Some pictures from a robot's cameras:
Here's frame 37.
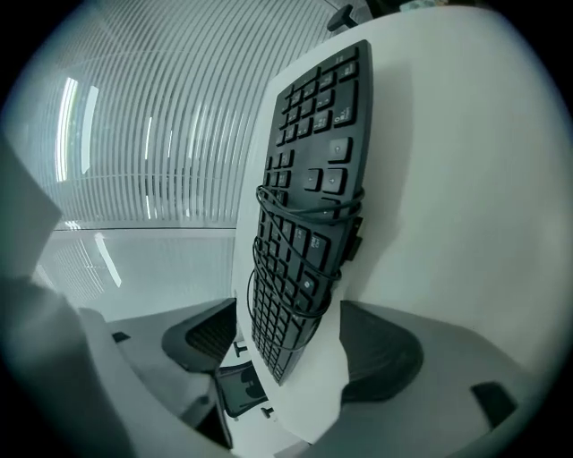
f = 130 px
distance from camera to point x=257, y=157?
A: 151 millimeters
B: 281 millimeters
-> B
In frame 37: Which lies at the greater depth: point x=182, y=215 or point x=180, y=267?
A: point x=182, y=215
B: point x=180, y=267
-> B
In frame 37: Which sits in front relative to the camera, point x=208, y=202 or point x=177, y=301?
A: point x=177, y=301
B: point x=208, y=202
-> B
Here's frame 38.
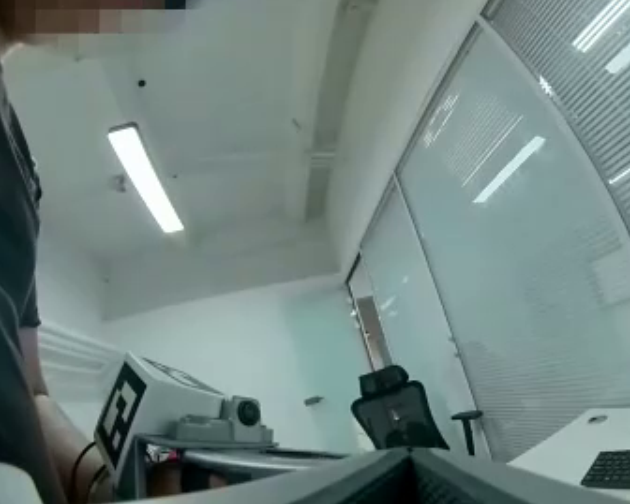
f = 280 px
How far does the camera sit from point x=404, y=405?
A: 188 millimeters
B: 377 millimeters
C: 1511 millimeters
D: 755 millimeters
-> C
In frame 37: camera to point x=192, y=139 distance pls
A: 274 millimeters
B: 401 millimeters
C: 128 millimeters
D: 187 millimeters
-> A
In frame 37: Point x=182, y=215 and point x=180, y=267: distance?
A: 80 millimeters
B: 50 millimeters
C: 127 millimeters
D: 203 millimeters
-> D
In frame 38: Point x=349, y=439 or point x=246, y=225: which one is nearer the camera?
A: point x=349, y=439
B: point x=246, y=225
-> A
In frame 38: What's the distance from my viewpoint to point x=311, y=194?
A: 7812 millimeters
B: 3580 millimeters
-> B
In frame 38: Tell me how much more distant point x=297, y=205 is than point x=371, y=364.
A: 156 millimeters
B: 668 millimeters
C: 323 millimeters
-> B
